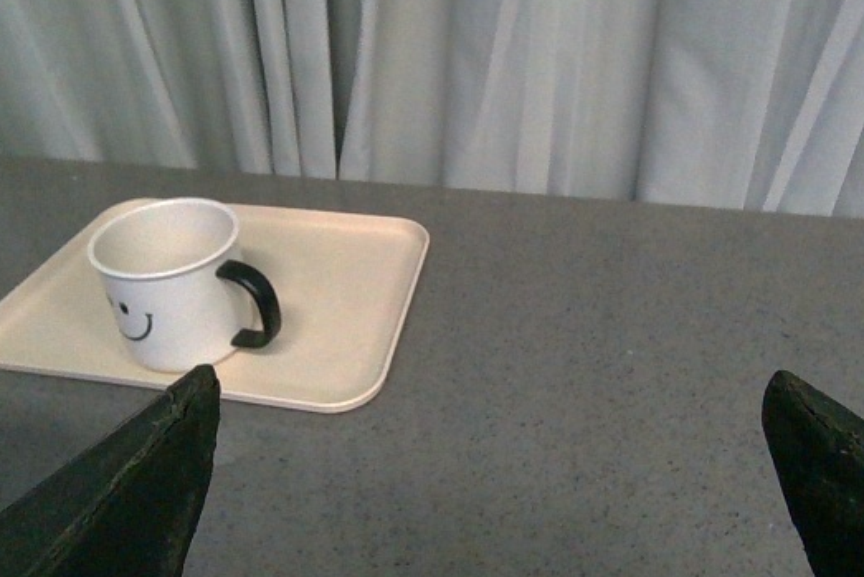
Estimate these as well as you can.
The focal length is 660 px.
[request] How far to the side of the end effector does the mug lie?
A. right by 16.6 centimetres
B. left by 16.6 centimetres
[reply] B.
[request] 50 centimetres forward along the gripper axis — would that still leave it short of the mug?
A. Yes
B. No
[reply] B.
